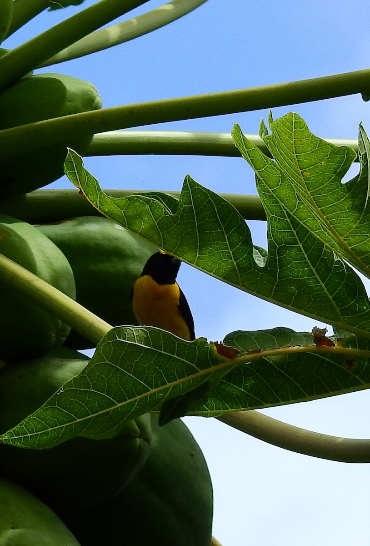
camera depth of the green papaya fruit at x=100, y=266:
36.4 in
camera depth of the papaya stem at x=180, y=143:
38.6 in
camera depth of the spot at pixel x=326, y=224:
28.2 in
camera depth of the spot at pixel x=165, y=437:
34.9 in
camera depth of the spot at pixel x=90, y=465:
32.1 in
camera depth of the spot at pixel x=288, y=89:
32.1 in
